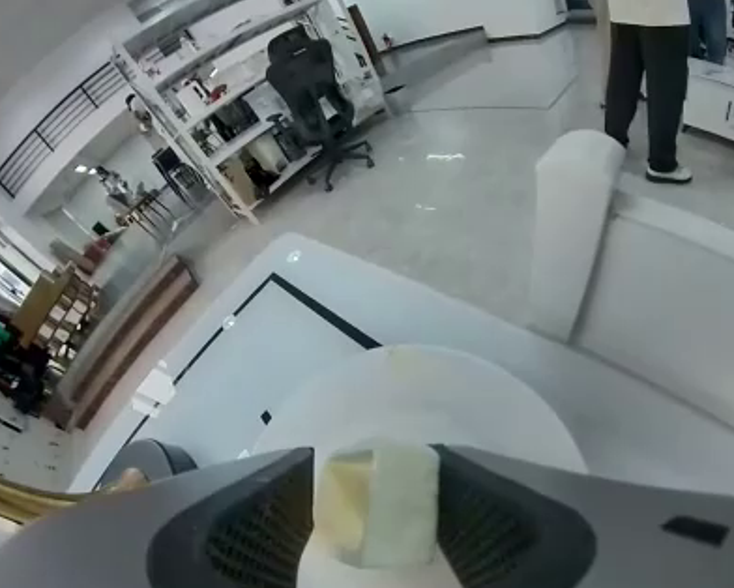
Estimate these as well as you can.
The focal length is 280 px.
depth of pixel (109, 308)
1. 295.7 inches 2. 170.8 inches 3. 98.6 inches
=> 3.
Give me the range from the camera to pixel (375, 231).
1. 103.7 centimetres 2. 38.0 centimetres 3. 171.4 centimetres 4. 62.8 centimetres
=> 3.
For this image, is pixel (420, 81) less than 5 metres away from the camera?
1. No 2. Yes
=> 2.
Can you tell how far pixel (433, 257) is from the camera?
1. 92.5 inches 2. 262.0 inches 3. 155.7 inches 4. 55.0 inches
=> 4.
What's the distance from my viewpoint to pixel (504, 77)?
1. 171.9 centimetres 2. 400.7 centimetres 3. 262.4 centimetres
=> 3.
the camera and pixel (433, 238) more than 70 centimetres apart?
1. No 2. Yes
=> 2.
